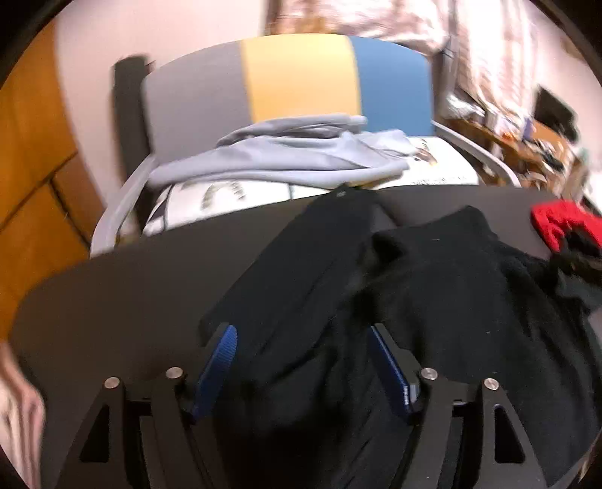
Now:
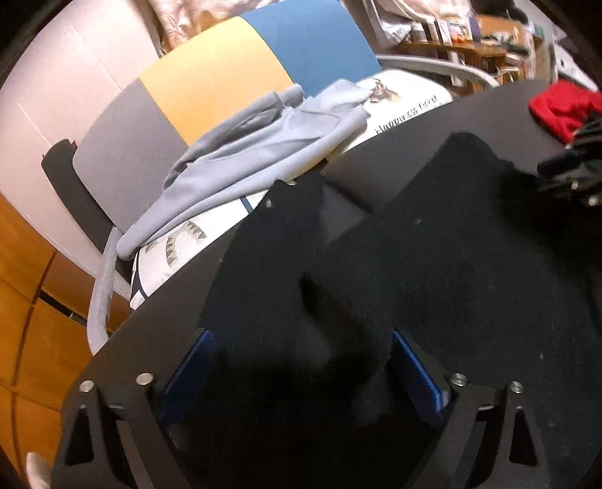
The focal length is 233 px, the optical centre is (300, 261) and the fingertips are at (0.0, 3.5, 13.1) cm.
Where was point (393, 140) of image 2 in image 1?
[422, 193]
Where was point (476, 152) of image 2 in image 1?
[482, 223]
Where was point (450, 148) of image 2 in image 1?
[466, 214]
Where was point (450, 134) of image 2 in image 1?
[465, 205]
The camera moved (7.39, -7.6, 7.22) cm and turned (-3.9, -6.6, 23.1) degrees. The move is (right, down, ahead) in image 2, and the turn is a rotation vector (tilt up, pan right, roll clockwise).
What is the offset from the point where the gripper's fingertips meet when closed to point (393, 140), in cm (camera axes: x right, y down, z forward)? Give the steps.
Match in image 1: (422, 193)
Lens distortion: too large to triangulate
Estimated depth ≈ 23.2 cm
Right of the camera ≈ 11.0 cm
Down from the camera ≈ -14.3 cm
From the fingertips = (right, down, depth) - fingertips = (11.0, -14.3, 23.2) - (0.0, 3.5, 13.1) = (11.0, -17.8, 10.1) cm
Between the fingers? no
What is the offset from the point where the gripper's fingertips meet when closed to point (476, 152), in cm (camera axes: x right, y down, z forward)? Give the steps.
Match in image 1: (482, 223)
Lens distortion: too large to triangulate
Estimated depth ≈ 17.1 cm
Right of the camera ≈ 18.7 cm
Down from the camera ≈ -11.5 cm
From the fingertips = (right, down, depth) - fingertips = (18.7, -11.5, 17.1) - (0.0, 3.5, 13.1) = (18.7, -15.0, 4.0) cm
Between the fingers? no
